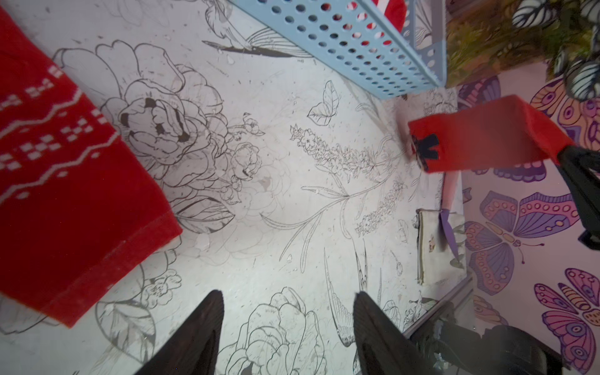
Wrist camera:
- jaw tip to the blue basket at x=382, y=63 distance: 25 centimetres
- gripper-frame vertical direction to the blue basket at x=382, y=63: up
